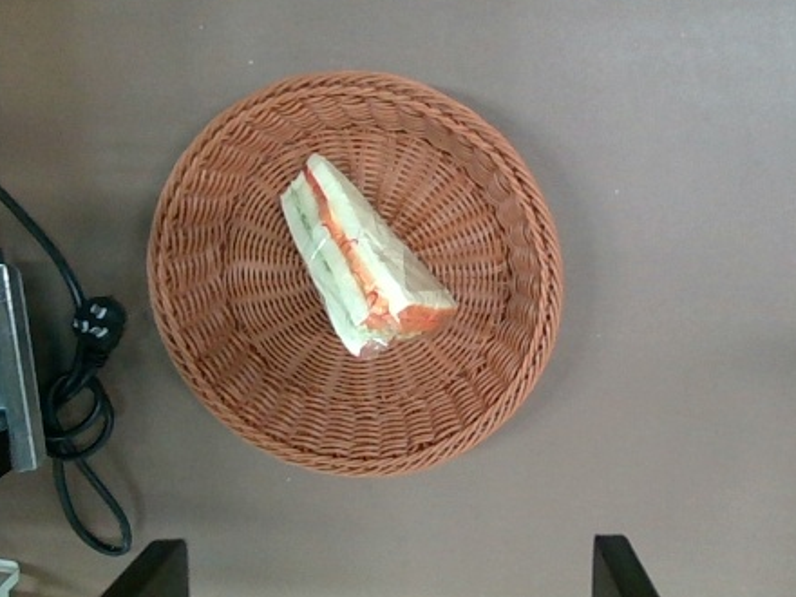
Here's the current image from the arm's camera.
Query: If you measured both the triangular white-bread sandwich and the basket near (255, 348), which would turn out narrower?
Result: The triangular white-bread sandwich
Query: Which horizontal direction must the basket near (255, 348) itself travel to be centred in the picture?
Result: Right
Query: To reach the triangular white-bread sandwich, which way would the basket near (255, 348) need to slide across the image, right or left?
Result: Right
